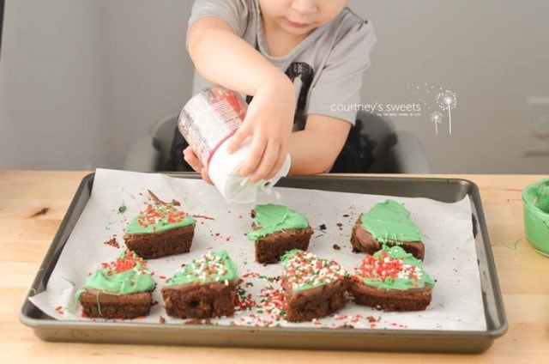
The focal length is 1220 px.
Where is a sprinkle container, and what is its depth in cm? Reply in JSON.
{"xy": [215, 140], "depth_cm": 111.4}
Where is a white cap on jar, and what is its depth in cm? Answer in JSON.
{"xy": [233, 178], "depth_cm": 110.9}
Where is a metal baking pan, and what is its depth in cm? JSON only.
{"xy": [291, 335], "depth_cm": 100.6}
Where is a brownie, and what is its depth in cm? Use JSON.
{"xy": [392, 282], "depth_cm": 107.1}
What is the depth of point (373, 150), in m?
1.529
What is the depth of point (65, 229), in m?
1.166
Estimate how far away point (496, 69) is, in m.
1.811
